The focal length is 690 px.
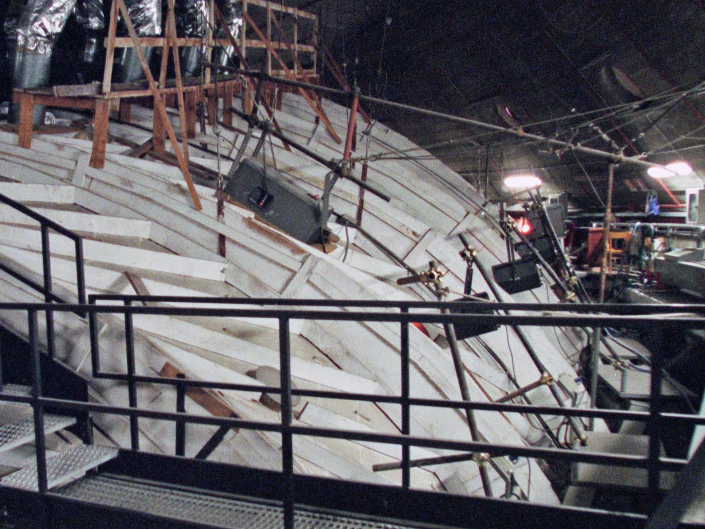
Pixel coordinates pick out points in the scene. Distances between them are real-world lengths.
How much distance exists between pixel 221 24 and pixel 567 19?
572 cm

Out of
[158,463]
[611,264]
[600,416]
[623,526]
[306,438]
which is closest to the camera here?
[600,416]

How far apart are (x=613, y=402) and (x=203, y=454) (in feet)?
19.7

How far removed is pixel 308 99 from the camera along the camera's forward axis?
992cm

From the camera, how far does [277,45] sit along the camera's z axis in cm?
1020

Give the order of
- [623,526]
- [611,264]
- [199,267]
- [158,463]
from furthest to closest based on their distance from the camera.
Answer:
[611,264], [199,267], [158,463], [623,526]

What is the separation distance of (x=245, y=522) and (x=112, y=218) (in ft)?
12.3

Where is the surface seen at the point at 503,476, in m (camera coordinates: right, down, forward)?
(1.06, 1.58, 5.34)

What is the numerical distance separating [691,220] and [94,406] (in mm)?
10734

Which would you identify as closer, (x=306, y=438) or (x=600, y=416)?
(x=600, y=416)

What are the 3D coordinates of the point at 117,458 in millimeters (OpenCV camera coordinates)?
(-1247, 1031, 3443)

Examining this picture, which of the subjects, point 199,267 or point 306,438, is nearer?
point 306,438

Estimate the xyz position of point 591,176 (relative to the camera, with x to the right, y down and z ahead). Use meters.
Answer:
(4.73, -1.77, 15.38)

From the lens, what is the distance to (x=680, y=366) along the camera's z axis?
934 cm

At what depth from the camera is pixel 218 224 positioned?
6028 millimetres

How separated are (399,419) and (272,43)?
22.0 ft

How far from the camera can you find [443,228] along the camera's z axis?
33.3ft

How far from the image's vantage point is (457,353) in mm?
5083

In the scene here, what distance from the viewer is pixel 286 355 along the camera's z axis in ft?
8.47

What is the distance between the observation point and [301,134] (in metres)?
10.9

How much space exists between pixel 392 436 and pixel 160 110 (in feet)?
17.6

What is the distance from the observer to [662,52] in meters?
11.3

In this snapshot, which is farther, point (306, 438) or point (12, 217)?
point (12, 217)
